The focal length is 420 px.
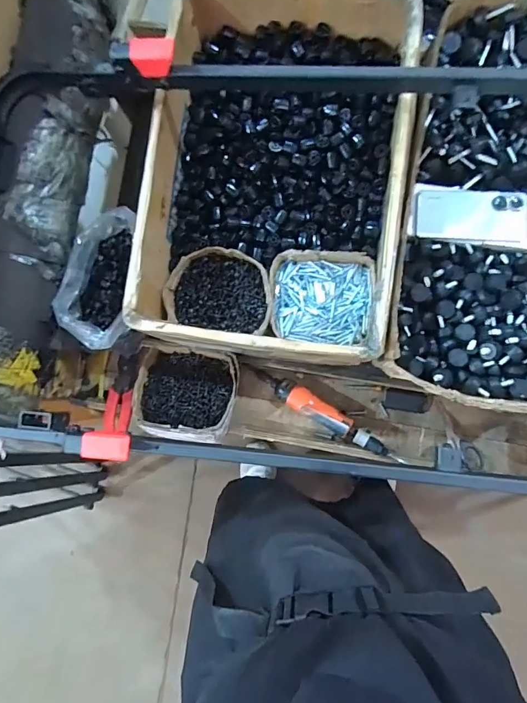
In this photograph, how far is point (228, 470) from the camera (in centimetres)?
136.7

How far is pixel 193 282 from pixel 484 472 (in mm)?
561

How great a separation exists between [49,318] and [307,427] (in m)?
0.452

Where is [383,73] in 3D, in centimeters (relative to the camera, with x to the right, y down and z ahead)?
(16.5, -38.0, 56.0)

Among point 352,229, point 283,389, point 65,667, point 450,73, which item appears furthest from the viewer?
point 65,667

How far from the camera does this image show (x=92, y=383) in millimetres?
783

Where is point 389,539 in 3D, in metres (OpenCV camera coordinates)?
(0.168, 0.250, 0.553)

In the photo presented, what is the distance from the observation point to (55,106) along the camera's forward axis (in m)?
0.579

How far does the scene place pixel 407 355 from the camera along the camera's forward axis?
23.53 inches

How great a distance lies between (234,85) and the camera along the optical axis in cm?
65.5

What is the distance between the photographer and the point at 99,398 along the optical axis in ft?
2.509

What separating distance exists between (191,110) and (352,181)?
285 millimetres

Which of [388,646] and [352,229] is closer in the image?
[388,646]

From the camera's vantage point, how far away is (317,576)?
1.365 feet

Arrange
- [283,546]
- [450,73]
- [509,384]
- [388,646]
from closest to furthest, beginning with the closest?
[388,646], [283,546], [450,73], [509,384]

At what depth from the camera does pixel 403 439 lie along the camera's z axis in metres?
0.709

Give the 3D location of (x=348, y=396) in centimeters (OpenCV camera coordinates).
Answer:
(15.0, 7.9, 73.2)

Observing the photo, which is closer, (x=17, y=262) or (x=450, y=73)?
(x=450, y=73)

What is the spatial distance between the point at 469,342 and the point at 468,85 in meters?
0.334

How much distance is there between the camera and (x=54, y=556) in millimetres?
1401

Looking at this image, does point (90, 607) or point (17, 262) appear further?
point (90, 607)

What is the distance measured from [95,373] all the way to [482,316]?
0.665 m

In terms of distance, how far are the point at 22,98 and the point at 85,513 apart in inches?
46.68
